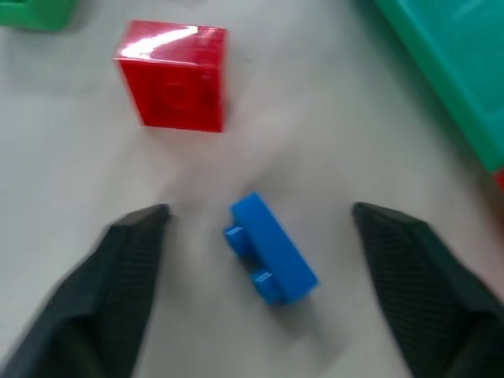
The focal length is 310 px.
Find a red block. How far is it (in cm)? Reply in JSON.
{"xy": [170, 62], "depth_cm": 9.1}
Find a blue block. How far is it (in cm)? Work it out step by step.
Pixel: (284, 279)
Edge pixels: (232, 205), (297, 299)
Span in the image = sqrt((297 - 232)^2 + (299 - 205)^2) = 114 px
Actual span ≈ 3.1 cm
Depth = focal length * actual span / span in the image = 310 * 3.1 / 114 = 8.4 cm
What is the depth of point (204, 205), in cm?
10.5
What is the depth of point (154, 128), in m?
0.114
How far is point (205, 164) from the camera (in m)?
0.110
